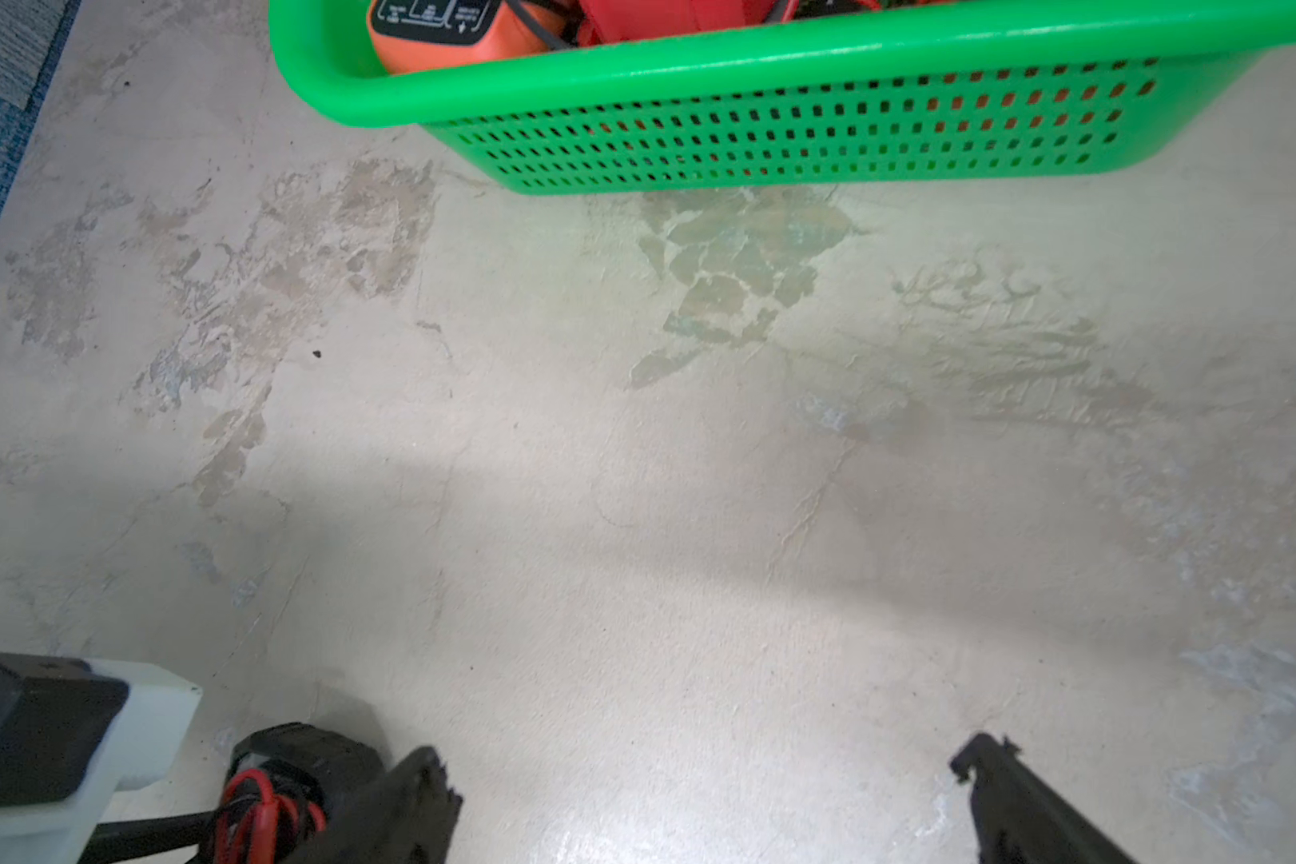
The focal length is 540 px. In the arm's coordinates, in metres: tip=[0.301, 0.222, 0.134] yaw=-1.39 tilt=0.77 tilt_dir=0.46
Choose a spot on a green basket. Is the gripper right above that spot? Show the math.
Green basket: at (979, 88)
Where the gripper would land: (788, 704)
Offset right in the picture ≈ 0.072 m
Offset up in the picture ≈ 0.174 m
Picture right, in the arm's axes = (cos(yaw), sin(yaw)) = (cos(-1.39), sin(-1.39)) = (0.180, -0.984)
Picture up, in the arm's axes = (-sin(yaw), cos(yaw)) = (0.984, 0.180)
Move = offset right * picture right + offset up * picture up = 0.072 * (0.180, -0.984) + 0.174 * (0.984, 0.180) = (0.184, -0.040) m
Target = tip + move = (0.301, 0.222) + (0.184, -0.040) = (0.485, 0.182) m
Length of the move = sqrt(0.184^2 + (-0.040)^2) = 0.188 m
Lined up (within 0.02 m)? 0.188 >= 0.02, so no
